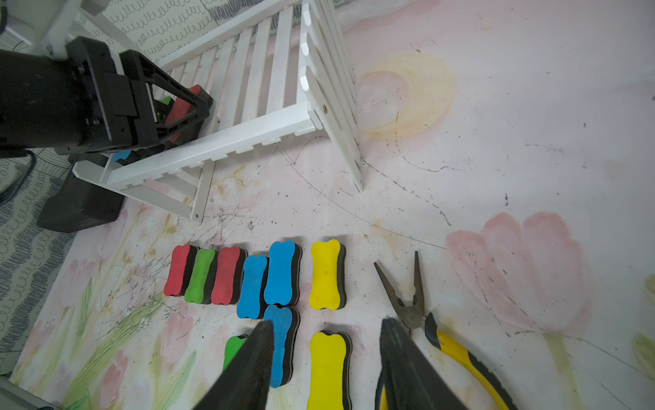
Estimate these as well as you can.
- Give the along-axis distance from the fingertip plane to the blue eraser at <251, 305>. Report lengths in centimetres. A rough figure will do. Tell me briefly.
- Approx. 13 cm.
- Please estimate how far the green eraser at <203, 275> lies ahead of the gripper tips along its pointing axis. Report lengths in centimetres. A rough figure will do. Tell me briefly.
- About 18 cm.
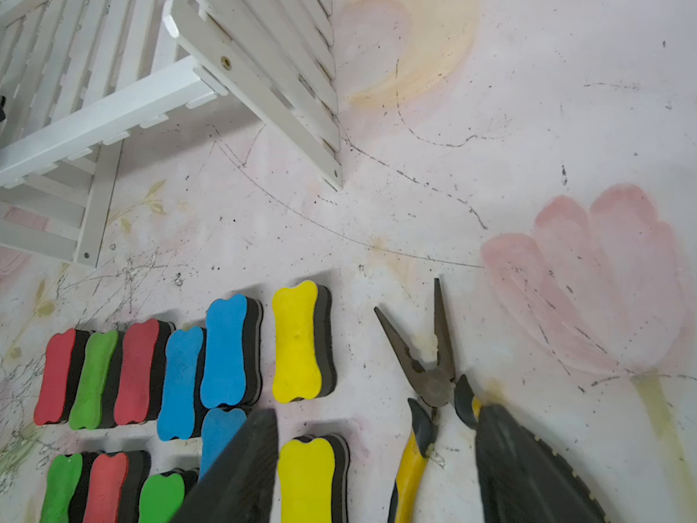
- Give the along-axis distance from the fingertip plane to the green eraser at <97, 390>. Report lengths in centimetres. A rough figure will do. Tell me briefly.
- Approx. 16 cm.
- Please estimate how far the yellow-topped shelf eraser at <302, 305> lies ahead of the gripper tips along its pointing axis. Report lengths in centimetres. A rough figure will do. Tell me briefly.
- About 15 cm.
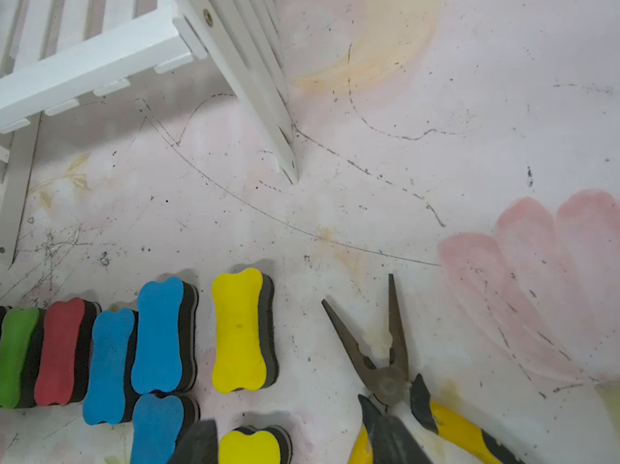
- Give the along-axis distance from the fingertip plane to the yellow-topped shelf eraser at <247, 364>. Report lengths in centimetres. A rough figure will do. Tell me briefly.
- Approx. 10 cm.
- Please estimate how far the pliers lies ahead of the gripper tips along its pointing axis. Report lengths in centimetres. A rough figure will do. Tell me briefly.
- About 9 cm.
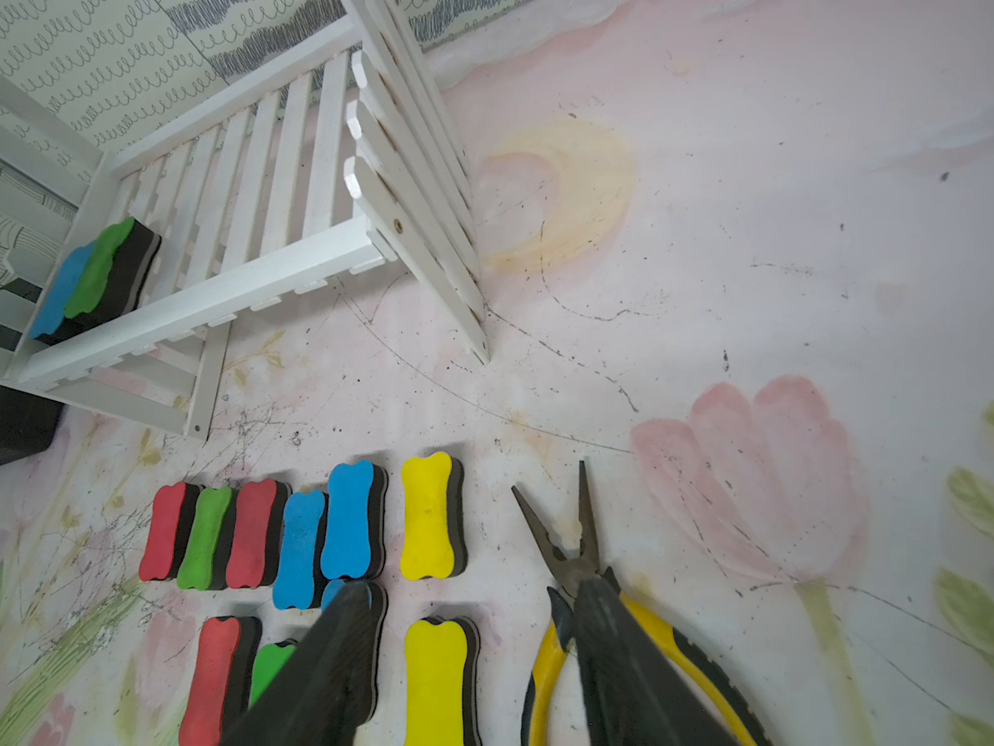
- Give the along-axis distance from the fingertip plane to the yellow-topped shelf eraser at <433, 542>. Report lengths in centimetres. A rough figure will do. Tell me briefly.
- Approx. 12 cm.
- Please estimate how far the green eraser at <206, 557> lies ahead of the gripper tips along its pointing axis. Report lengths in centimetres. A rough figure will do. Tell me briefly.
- About 16 cm.
